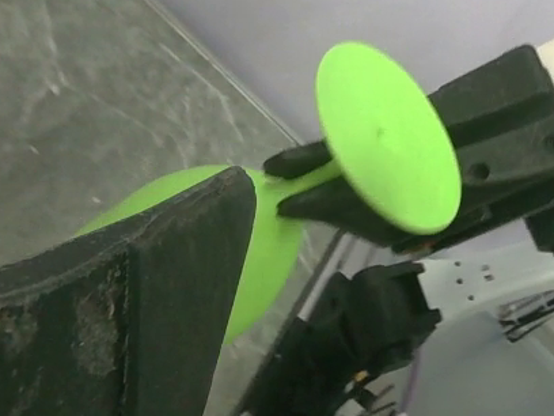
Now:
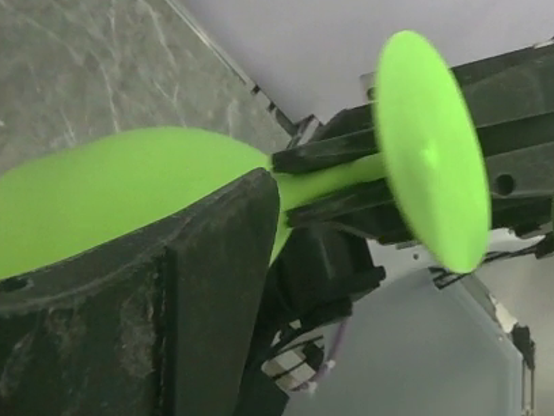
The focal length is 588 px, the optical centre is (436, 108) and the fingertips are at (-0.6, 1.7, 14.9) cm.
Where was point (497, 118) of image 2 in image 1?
[466, 115]
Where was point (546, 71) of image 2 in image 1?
[505, 67]
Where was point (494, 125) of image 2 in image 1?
[466, 122]
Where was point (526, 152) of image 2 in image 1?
[496, 141]
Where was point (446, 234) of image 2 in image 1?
[410, 209]
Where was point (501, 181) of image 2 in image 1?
[476, 169]
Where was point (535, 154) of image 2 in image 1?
[506, 141]
